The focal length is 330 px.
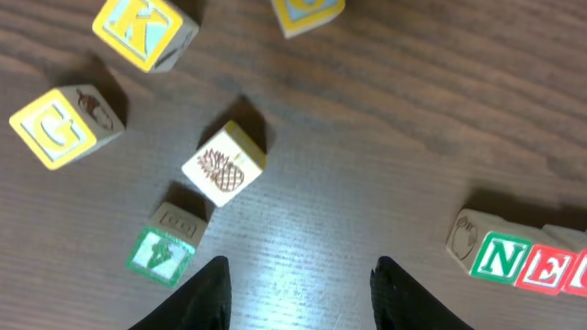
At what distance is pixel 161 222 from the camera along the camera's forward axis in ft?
0.590

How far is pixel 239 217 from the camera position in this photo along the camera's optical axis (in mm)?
204

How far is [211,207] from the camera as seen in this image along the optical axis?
7.94 inches

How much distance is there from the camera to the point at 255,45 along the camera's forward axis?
0.575 ft

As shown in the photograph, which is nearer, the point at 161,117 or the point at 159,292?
the point at 161,117

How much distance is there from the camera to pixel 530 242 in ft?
0.597

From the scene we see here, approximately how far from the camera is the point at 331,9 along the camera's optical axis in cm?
14.4

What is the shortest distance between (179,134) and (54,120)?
58 millimetres

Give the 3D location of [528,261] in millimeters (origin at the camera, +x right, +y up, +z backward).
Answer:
(135, -55, -184)

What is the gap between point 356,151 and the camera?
7.66 inches

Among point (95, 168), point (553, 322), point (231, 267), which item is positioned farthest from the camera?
point (553, 322)

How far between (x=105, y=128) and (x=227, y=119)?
0.062 metres

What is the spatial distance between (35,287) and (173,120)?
147mm

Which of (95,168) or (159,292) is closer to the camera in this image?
(95,168)

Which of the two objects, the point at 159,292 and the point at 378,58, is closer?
the point at 378,58

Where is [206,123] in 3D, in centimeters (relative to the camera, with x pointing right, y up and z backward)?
(-5.0, 2.4, -18.7)

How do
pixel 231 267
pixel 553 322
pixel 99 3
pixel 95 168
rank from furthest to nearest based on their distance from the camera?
1. pixel 553 322
2. pixel 231 267
3. pixel 95 168
4. pixel 99 3

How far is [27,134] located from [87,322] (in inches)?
5.52

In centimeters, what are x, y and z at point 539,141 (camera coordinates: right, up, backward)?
(15.2, 1.4, -19.6)

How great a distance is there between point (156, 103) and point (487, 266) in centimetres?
20.9

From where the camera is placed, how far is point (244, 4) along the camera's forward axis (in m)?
0.169

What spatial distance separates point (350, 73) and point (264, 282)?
0.144 metres

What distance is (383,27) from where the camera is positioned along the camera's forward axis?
17.5cm
